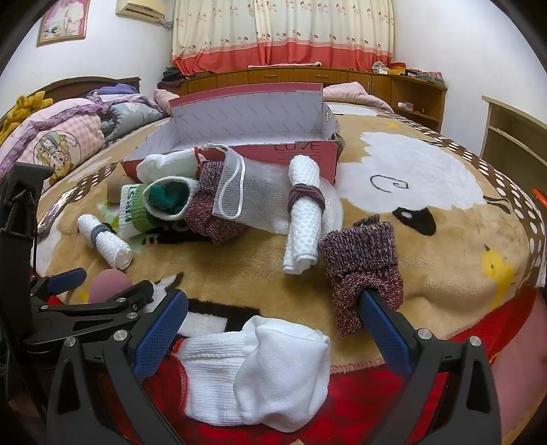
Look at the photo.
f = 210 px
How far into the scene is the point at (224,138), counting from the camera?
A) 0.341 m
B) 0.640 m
A
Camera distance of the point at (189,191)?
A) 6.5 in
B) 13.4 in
A
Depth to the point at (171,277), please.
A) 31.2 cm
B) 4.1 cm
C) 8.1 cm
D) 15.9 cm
D
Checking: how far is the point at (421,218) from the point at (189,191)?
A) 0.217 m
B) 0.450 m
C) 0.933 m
A
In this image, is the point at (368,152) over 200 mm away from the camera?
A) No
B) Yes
B
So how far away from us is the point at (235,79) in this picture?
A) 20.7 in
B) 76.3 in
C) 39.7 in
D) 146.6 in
B
